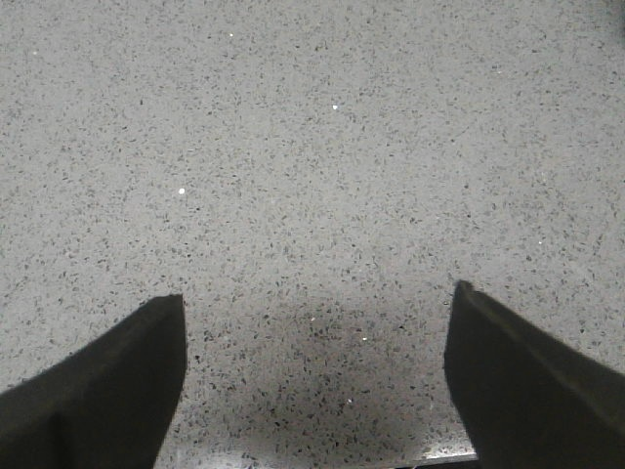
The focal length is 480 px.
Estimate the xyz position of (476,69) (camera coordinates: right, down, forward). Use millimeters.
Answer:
(111, -97, 329)

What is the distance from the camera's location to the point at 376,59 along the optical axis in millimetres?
336

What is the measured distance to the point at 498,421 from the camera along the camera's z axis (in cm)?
9.1

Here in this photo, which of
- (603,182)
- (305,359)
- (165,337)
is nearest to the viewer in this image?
(165,337)

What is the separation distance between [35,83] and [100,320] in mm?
182

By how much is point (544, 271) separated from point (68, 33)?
36.2 cm

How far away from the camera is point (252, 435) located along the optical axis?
0.809 feet

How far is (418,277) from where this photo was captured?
27.5 cm

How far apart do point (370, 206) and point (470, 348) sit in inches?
7.61

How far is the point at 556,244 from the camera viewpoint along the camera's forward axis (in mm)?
279

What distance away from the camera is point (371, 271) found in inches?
10.92

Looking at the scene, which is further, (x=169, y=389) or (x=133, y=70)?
(x=133, y=70)

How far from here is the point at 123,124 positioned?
324 millimetres

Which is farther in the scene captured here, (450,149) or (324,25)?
(324,25)

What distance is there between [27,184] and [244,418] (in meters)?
0.202

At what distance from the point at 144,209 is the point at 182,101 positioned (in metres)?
0.082

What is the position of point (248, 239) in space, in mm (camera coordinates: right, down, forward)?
(-39, 16, 288)

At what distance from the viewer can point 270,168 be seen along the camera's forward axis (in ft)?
1.004

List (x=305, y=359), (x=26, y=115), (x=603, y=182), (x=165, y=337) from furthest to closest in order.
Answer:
(x=26, y=115) → (x=603, y=182) → (x=305, y=359) → (x=165, y=337)

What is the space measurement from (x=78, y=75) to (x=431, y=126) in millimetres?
247

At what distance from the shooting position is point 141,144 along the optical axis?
31.7 cm

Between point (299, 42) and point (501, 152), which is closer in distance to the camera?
point (501, 152)

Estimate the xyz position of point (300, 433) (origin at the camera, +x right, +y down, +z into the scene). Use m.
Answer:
(-0.007, 0.112, 0.246)
